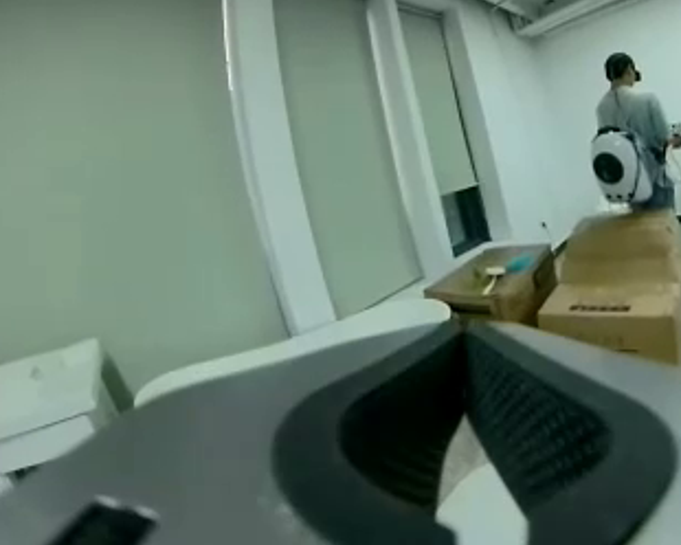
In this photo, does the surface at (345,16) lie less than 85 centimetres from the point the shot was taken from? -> Nope.
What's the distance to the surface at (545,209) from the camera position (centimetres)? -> 283.9 centimetres.
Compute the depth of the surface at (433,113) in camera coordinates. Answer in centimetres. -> 227.8 centimetres.
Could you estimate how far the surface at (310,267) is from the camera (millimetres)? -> 1727 millimetres.
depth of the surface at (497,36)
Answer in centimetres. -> 238.0 centimetres.
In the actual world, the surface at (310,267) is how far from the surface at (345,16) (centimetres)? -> 161.1 centimetres.
